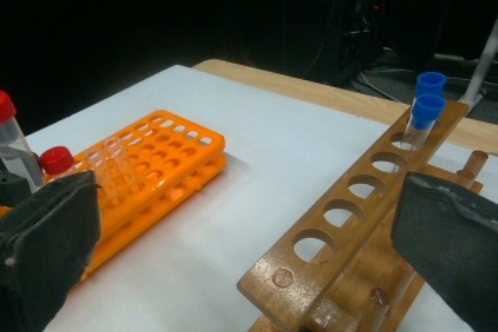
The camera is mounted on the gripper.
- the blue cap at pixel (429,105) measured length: 2.3 cm
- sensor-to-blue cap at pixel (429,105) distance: 19.7 cm
